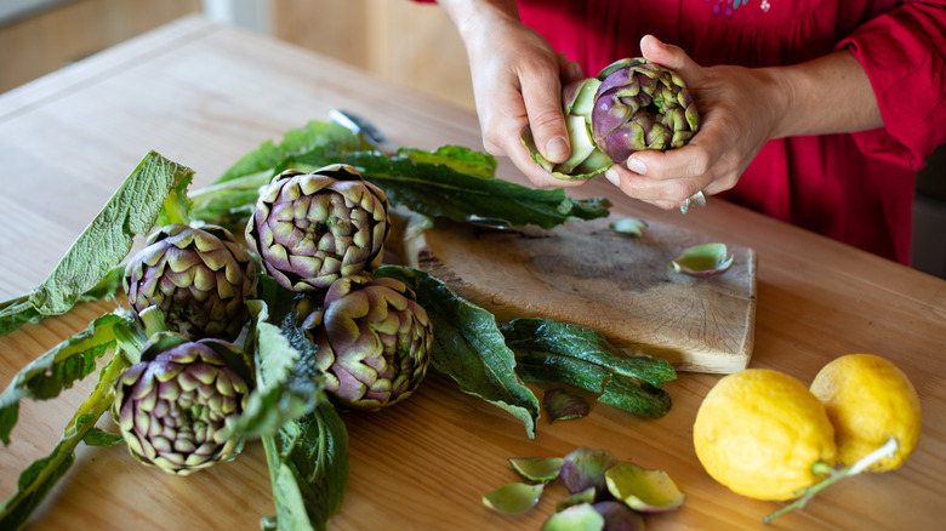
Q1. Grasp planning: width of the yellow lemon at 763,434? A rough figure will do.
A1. 7 centimeters

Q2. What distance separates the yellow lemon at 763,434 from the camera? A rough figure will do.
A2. 67 centimeters

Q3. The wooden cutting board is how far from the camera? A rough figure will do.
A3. 85 centimeters

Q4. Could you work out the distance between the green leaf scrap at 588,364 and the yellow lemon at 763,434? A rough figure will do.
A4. 14 centimeters

